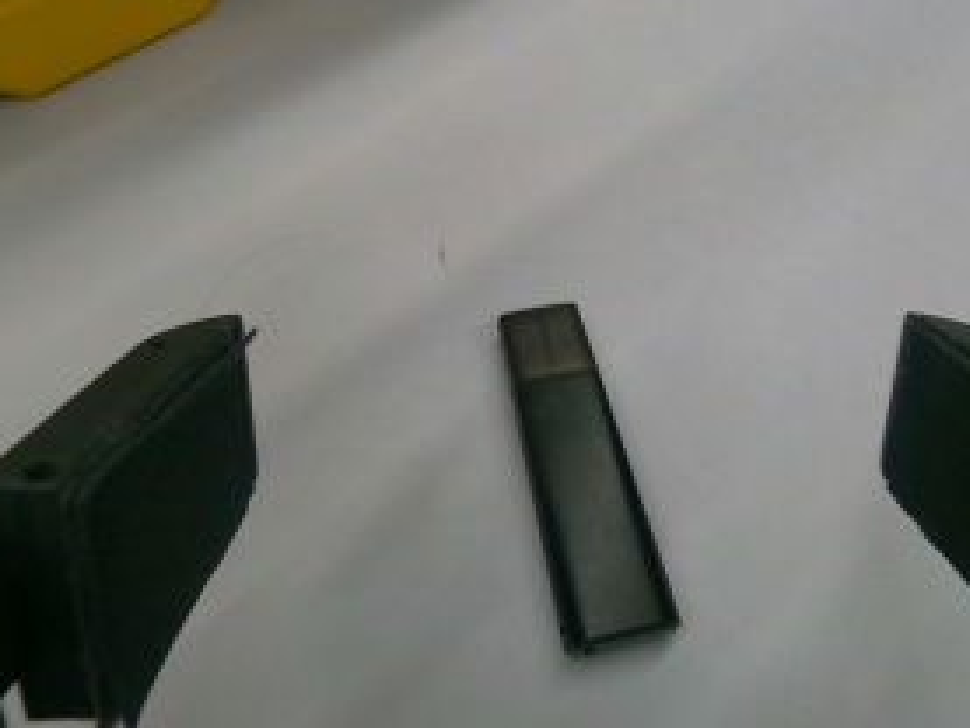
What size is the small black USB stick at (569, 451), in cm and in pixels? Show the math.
Real size ≈ 5.9 cm
Edges: (529, 311), (622, 637)
Size in pixels = √((622 - 529)² + (637 - 311)²) = 339 px
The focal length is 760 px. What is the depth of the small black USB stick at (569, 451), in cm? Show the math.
Depth = focal length × real size / size in pixels = 760 × 5.9 / 339 = 13.2 cm
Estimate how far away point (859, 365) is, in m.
0.148
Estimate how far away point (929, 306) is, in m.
0.156
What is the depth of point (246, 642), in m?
0.121
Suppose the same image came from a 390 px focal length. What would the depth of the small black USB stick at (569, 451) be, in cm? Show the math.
Depth = focal length × real size / size in pixels = 390 × 5.9 / 339 = 6.8 cm
